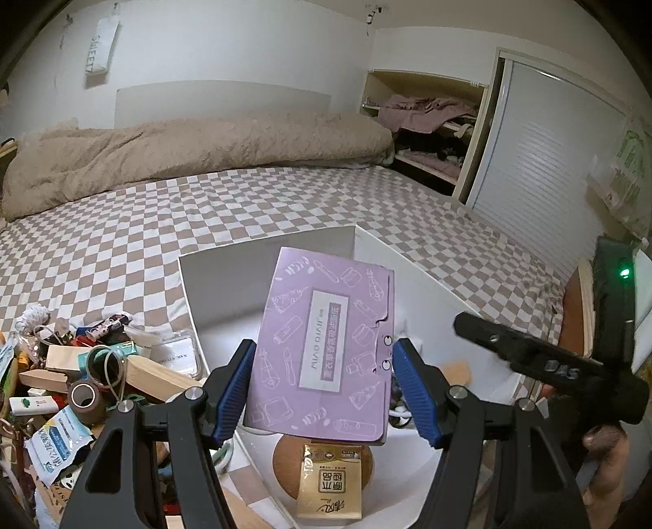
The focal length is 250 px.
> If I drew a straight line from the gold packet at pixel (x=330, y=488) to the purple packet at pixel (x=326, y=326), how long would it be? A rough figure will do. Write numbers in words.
fifteen centimetres
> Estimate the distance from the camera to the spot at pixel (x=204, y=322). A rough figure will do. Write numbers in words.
thirty-one centimetres
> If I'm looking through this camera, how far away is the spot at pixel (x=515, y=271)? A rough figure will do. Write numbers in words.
fifty-nine centimetres
